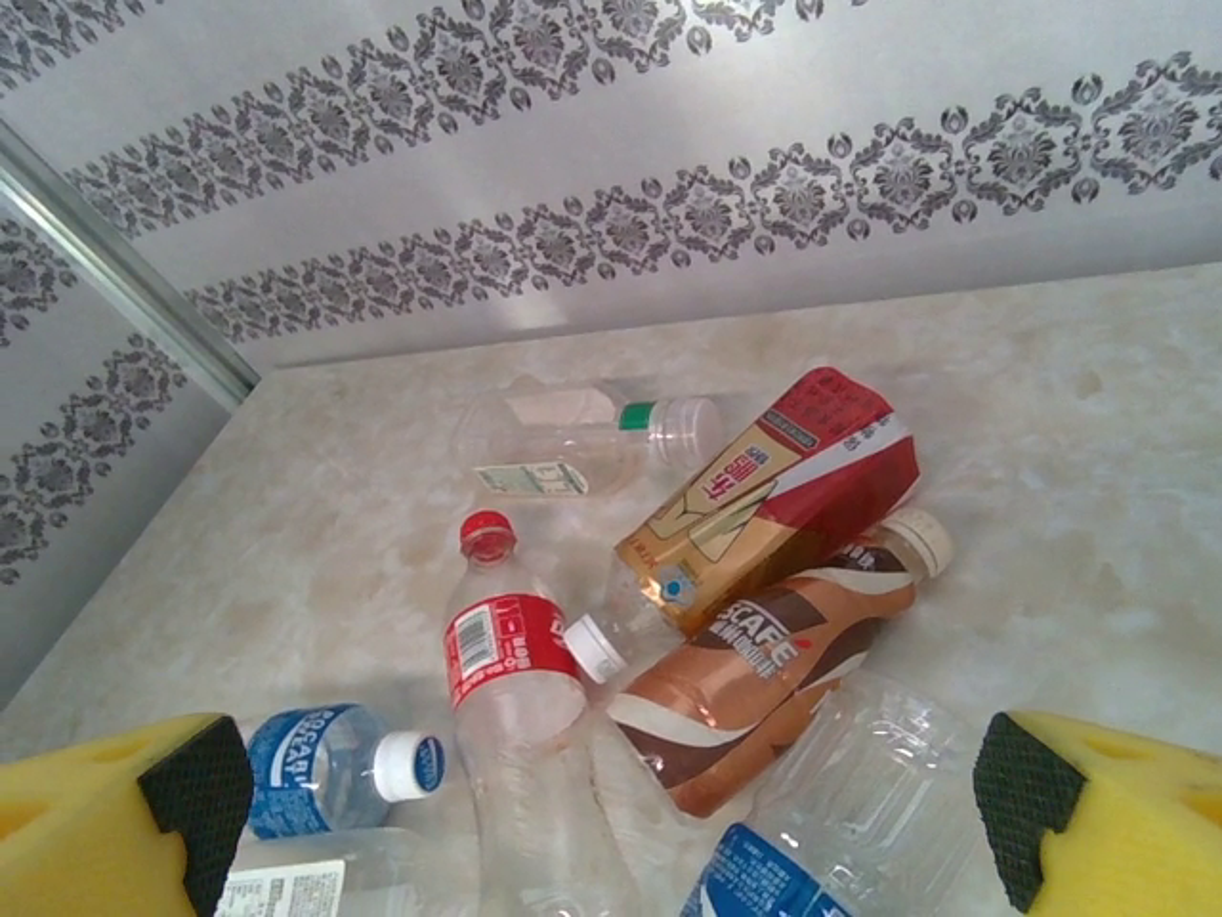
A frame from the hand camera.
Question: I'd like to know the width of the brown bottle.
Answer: 4.7 cm

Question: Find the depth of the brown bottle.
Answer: 28.3 cm

